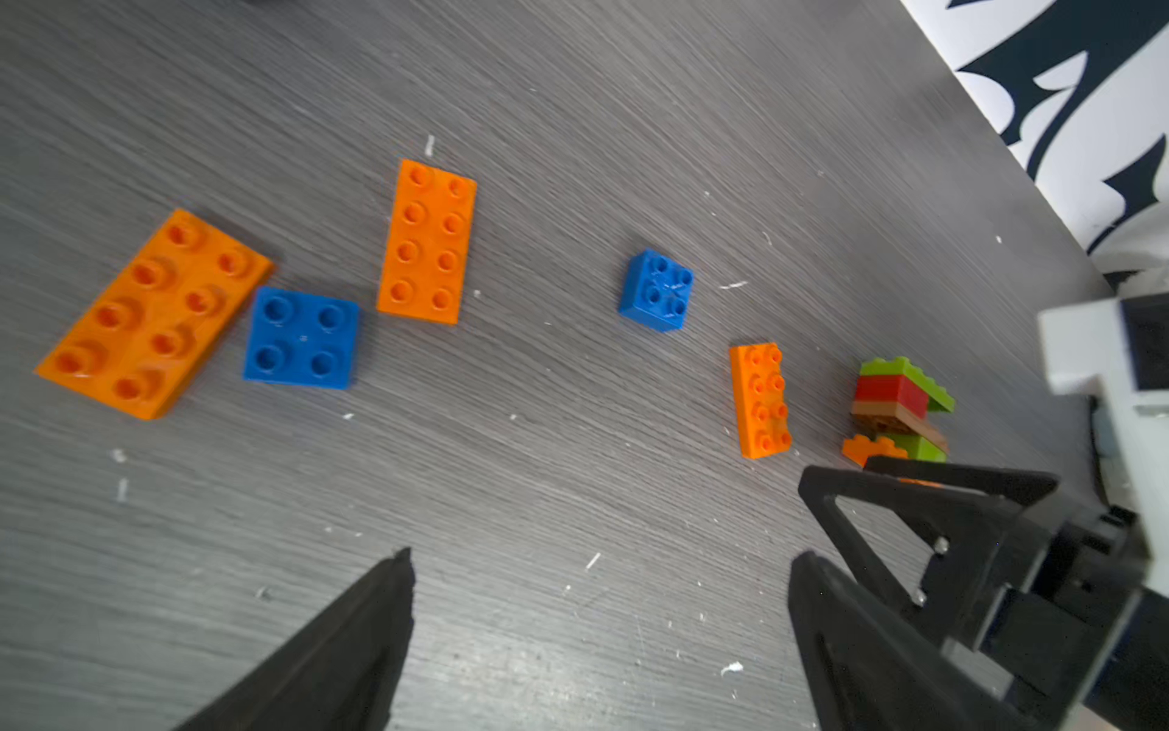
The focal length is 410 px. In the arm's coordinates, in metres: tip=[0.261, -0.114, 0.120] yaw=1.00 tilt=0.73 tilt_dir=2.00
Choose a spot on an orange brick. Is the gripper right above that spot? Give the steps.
Orange brick: at (424, 270)
Going straight down, the gripper lands at: (496, 496)
Offset right in the image ~ -0.036 m
Offset up in the image ~ 0.095 m
Image right, in the arm's axes = (cos(yaw), sin(yaw)) = (cos(1.00), sin(1.00)) = (0.540, 0.841)
Image up, in the arm's axes = (-sin(yaw), cos(yaw)) = (-0.841, 0.540)
Move = offset right * image right + offset up * image up = -0.036 * (0.540, 0.841) + 0.095 * (-0.841, 0.540) = (-0.099, 0.021) m
Target = tip + move = (0.261, -0.114) + (-0.099, 0.021) = (0.162, -0.093) m
Length of the move = sqrt((-0.099)**2 + 0.021**2) = 0.101 m
Lined up (within 0.02 m)? 0.101 >= 0.02, so no
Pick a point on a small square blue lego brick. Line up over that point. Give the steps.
Small square blue lego brick: at (302, 341)
Going straight down, the gripper lands at: (496, 496)
Offset right in the image ~ -0.076 m
Offset up in the image ~ 0.061 m
Image right, in the arm's axes = (cos(yaw), sin(yaw)) = (cos(1.00), sin(1.00)) = (0.540, 0.841)
Image up, in the arm's axes = (-sin(yaw), cos(yaw)) = (-0.841, 0.540)
Move = offset right * image right + offset up * image up = -0.076 * (0.540, 0.841) + 0.061 * (-0.841, 0.540) = (-0.092, -0.031) m
Target = tip + move = (0.261, -0.114) + (-0.092, -0.031) = (0.169, -0.145) m
Length of the move = sqrt((-0.092)**2 + (-0.031)**2) = 0.097 m
Already lined up (within 0.02 m)? 0.097 >= 0.02, so no
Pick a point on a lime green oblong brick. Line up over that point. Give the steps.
Lime green oblong brick: at (878, 367)
Going straight down, the gripper lands at: (496, 496)
Offset right in the image ~ 0.268 m
Offset up in the image ~ 0.065 m
Image right, in the arm's axes = (cos(yaw), sin(yaw)) = (cos(1.00), sin(1.00)) = (0.540, 0.841)
Image up, in the arm's axes = (-sin(yaw), cos(yaw)) = (-0.841, 0.540)
Move = offset right * image right + offset up * image up = 0.268 * (0.540, 0.841) + 0.065 * (-0.841, 0.540) = (0.090, 0.260) m
Target = tip + move = (0.261, -0.114) + (0.090, 0.260) = (0.351, 0.146) m
Length of the move = sqrt(0.090**2 + 0.260**2) = 0.275 m
Already lined up (within 0.02 m)? 0.275 >= 0.02, so no
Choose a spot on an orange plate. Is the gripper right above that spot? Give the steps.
Orange plate: at (761, 409)
Going straight down, the gripper lands at: (496, 496)
Offset right in the image ~ 0.154 m
Offset up in the image ~ 0.037 m
Image right, in the arm's axes = (cos(yaw), sin(yaw)) = (cos(1.00), sin(1.00)) = (0.540, 0.841)
Image up, in the arm's axes = (-sin(yaw), cos(yaw)) = (-0.841, 0.540)
Move = offset right * image right + offset up * image up = 0.154 * (0.540, 0.841) + 0.037 * (-0.841, 0.540) = (0.052, 0.149) m
Target = tip + move = (0.261, -0.114) + (0.052, 0.149) = (0.313, 0.035) m
Length of the move = sqrt(0.052**2 + 0.149**2) = 0.158 m
Lined up (within 0.02 m)? 0.158 >= 0.02, so no
